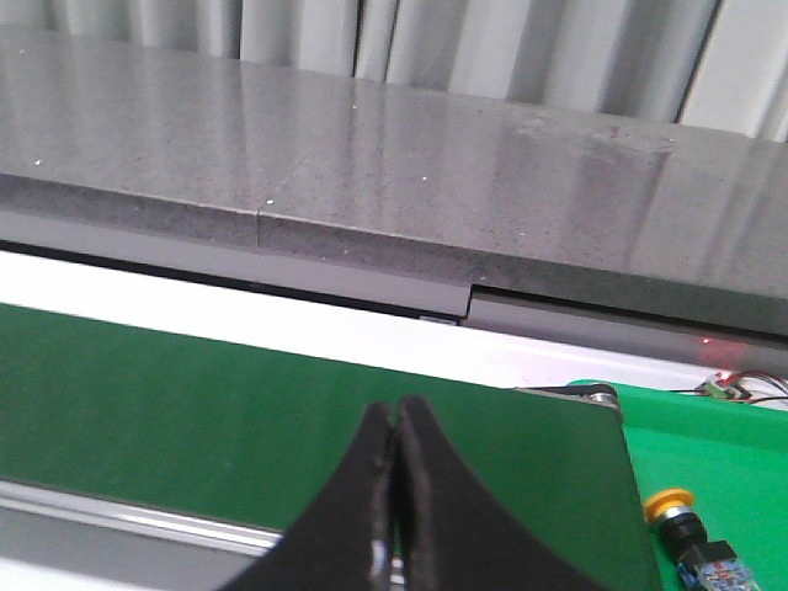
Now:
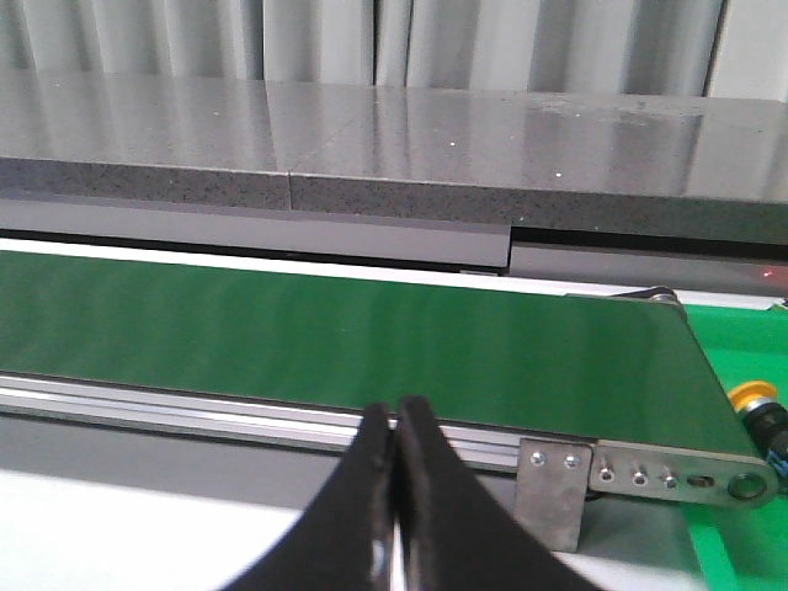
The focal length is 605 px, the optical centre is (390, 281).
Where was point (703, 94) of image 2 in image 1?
[676, 118]
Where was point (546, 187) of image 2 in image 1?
[508, 251]
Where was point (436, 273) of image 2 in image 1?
[396, 319]
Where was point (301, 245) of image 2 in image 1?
[266, 278]
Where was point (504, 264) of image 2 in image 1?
[463, 313]
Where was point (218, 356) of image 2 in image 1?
[175, 455]
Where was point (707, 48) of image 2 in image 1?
[685, 74]
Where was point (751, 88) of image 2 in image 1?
[723, 118]
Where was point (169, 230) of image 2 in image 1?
[133, 251]
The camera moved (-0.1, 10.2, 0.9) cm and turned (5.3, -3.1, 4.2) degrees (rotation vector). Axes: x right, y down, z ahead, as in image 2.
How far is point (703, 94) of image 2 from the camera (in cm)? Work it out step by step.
In image 1: (676, 118)
Lens distortion: small
With the camera's turn undone = (676, 118) rotated by (-5.3, 3.1, -4.2) degrees = (699, 152)
Shift in y = 152 - 94 = 58 px
Pixels from centre = 152 - 281 = -129 px
Depth = (focal length * move down - pixels from centre * move ahead) / shift = (605 * 10.2 - (-129) * 0.9) / 58 = (6171 - (-116.1)) / 58 = 6287.1 / 58 = 108.4 cm
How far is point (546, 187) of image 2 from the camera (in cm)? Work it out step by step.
In image 1: (508, 251)
Lens distortion: small
With the camera's turn undone = (508, 251) rotated by (-5.3, 3.1, -4.2) degrees = (542, 297)
Shift in y = 297 - 187 = 110 px
Pixels from centre = 297 - 281 = 16 px
Depth = (focal length * move down - pixels from centre * move ahead) / shift = (605 * 10.2 - 16 * 0.9) / 110 = (6171 - 14.4) / 110 = 6156.6 / 110 = 56.0 cm
